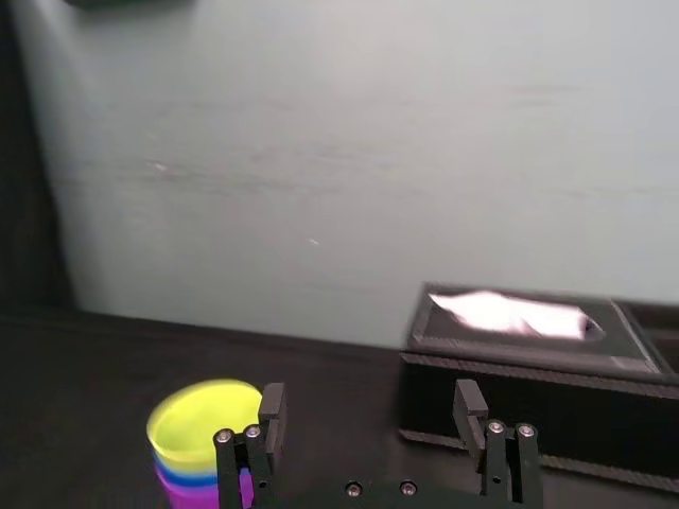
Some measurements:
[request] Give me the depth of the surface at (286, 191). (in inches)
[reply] about 29.6 in
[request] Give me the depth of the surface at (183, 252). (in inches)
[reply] about 34.3 in
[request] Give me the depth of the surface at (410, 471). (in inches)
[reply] about 12.7 in
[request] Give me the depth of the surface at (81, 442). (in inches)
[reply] about 14.4 in
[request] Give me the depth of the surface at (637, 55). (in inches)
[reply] about 21.2 in
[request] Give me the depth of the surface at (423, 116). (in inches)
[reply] about 25.2 in
